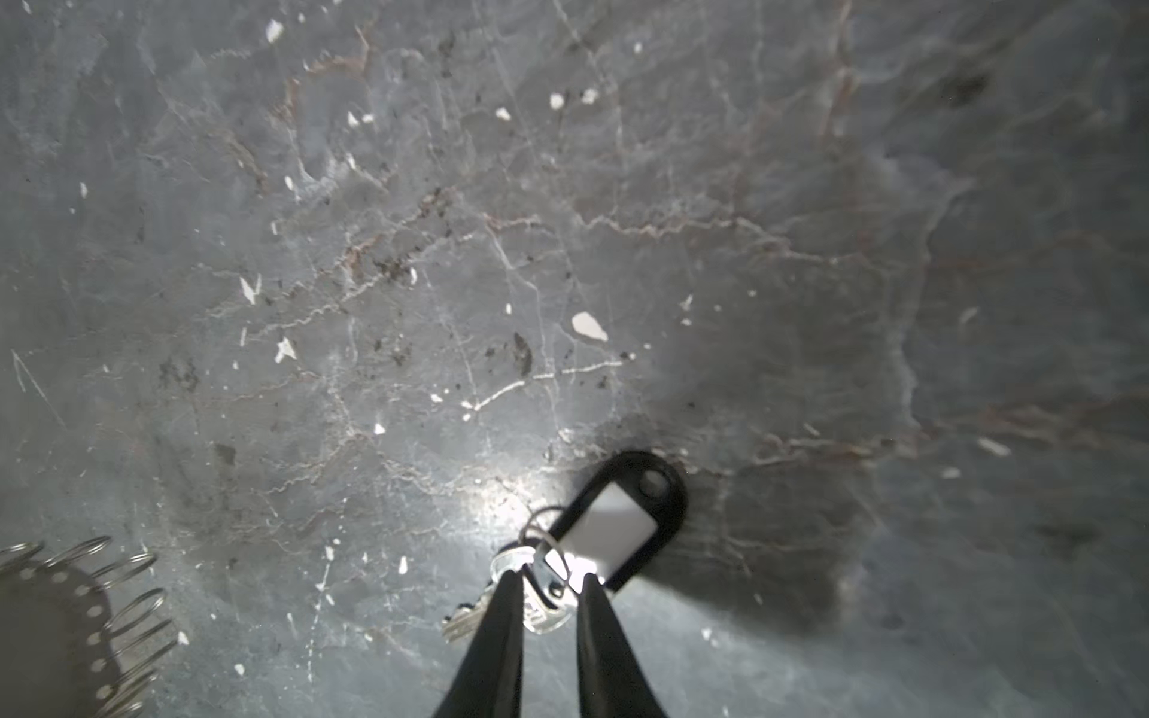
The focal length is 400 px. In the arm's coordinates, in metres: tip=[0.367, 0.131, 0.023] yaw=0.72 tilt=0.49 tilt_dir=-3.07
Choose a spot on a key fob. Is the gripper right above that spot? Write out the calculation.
Key fob: pixel (624, 517)
Where the gripper would land: (574, 557)
Error right in the picture ~ 0.013 m
Error up in the picture ~ 0.014 m
Picture right, in the arm's axes = (cos(yaw), sin(yaw)) = (cos(0.72), sin(0.72)) = (0.752, 0.659)
Picture up, in the arm's axes = (-sin(yaw), cos(yaw)) = (-0.659, 0.752)
Move = error right * picture right + error up * picture up = 0.013 * (0.752, 0.659) + 0.014 * (-0.659, 0.752) = (0.001, 0.019) m
Target = tip + move = (0.367, 0.131) + (0.001, 0.019) = (0.368, 0.150) m
Length of the move = sqrt(0.001**2 + 0.019**2) = 0.019 m
Lined up (within 0.02 m)? 0.019 < 0.02, so yes
